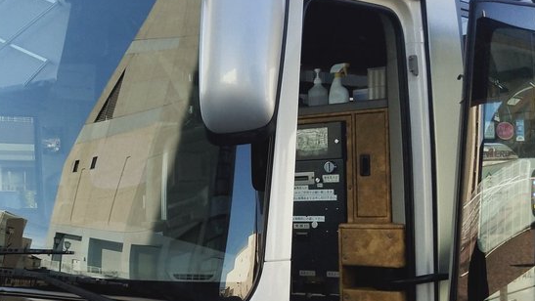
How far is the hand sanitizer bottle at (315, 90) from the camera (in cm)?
378.9
